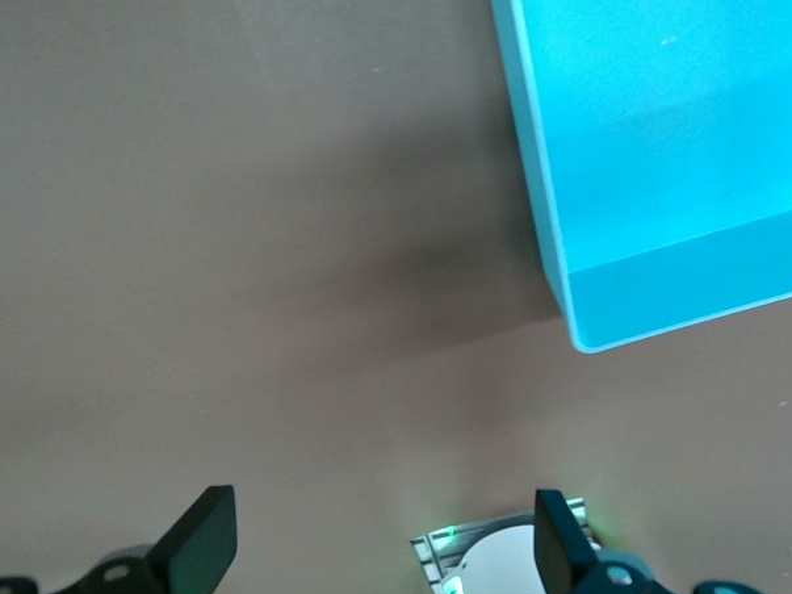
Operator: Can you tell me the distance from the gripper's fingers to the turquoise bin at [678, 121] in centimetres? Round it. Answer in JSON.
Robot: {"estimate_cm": 35}
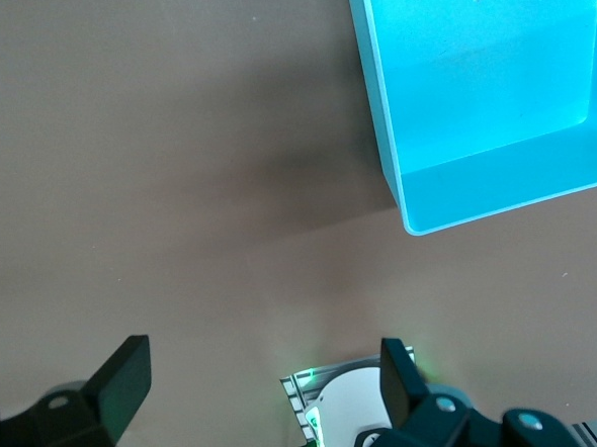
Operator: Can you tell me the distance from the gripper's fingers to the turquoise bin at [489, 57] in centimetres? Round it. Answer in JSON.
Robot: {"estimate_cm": 35}
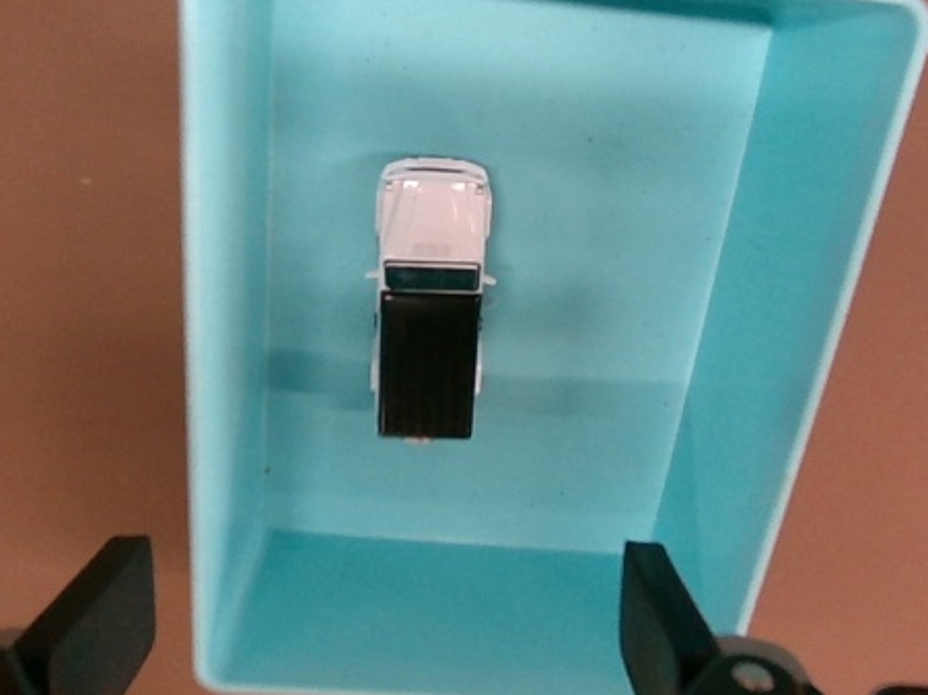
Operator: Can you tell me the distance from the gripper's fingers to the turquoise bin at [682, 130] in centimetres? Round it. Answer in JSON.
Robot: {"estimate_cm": 27}
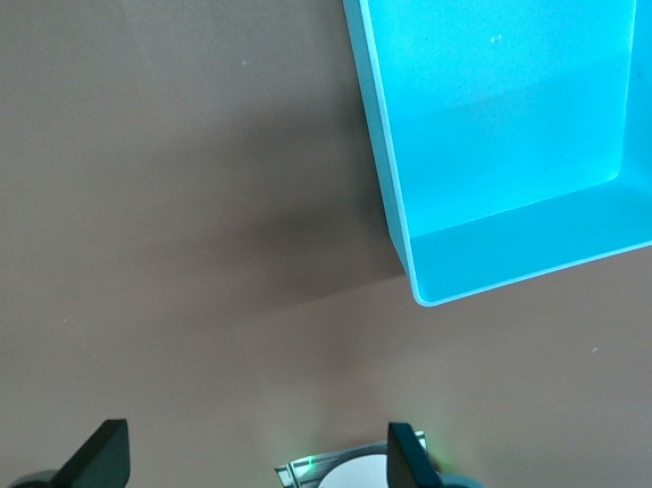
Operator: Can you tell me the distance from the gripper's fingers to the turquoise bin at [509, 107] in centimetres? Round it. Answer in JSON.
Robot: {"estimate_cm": 35}
